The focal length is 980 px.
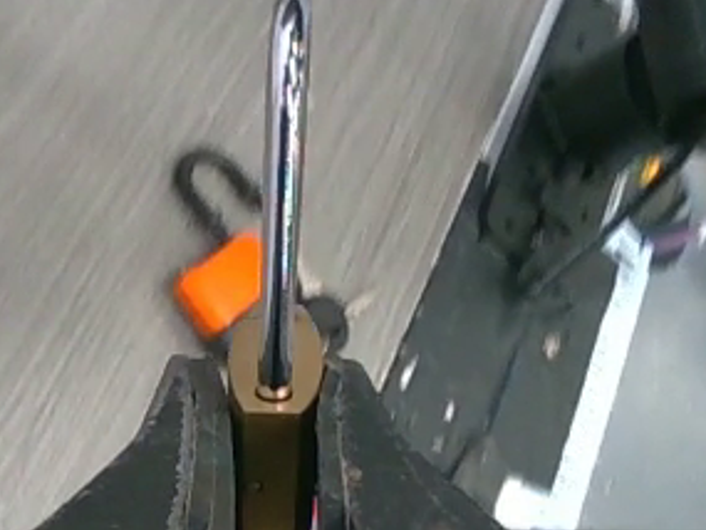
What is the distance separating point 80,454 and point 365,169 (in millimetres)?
194

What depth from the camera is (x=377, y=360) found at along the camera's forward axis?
1.460ft

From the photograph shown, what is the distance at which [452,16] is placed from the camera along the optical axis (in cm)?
53.1

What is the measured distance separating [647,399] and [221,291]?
0.27 meters

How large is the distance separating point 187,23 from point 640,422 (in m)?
0.31

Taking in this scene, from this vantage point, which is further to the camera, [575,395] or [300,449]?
[575,395]

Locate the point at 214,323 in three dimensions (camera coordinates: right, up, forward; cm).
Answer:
(-5.5, -2.3, 38.4)

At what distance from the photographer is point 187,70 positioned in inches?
16.80

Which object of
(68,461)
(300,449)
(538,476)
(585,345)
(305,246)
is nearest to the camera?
(300,449)

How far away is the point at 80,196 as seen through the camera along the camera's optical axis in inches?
15.10

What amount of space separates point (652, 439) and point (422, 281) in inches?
6.54

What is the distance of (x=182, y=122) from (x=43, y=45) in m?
0.07

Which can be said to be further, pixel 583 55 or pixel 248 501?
pixel 583 55

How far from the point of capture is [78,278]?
374mm

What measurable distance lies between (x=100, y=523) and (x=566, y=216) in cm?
46.3

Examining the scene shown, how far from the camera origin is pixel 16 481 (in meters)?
0.34

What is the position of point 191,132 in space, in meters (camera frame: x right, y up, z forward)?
(-0.070, 0.058, 0.420)

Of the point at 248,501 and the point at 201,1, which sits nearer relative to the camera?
the point at 248,501

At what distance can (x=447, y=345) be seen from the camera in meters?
0.47

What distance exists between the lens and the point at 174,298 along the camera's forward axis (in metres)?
0.40

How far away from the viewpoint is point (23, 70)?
38.3cm

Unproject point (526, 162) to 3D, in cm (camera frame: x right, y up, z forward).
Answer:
(9.1, 5.4, 52.0)

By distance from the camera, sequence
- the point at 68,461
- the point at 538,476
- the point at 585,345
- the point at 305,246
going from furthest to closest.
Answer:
the point at 585,345, the point at 538,476, the point at 305,246, the point at 68,461
